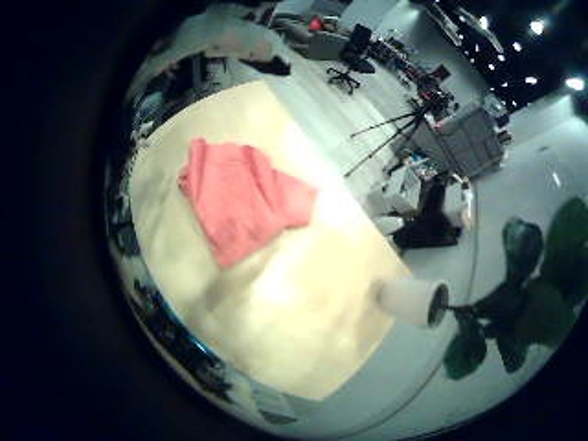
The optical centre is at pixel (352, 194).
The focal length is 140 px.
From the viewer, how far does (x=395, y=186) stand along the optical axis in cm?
132.0

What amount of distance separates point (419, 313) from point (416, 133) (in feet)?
6.629

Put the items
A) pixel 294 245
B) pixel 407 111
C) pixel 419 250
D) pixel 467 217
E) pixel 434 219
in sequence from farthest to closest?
pixel 407 111 > pixel 419 250 > pixel 434 219 > pixel 467 217 > pixel 294 245

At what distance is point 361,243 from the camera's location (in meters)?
0.483

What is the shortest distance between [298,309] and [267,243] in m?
0.213

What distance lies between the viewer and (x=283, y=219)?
31.8cm

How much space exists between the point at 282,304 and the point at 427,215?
1.167 metres

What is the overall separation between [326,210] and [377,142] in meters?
1.834

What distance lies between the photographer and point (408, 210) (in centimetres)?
130.2

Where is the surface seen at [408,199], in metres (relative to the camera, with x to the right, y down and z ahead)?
(0.620, 0.057, 1.461)

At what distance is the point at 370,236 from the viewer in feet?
1.689

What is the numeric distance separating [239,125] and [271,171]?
0.262 metres

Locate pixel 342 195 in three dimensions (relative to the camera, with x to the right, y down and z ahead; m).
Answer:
(-0.037, 0.006, 0.504)

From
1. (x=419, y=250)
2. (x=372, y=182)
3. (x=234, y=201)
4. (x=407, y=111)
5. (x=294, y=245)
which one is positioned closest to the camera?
(x=234, y=201)

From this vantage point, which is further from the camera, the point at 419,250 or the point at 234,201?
the point at 419,250

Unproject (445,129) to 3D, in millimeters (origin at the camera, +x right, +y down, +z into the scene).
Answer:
(1196, -834, 1463)

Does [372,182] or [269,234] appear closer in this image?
[269,234]

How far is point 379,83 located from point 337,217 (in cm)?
406.1

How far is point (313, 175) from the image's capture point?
1.522ft

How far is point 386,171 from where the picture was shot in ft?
6.110

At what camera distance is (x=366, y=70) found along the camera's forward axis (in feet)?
5.392

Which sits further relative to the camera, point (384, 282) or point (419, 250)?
point (419, 250)

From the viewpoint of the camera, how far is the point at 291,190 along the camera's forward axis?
394mm
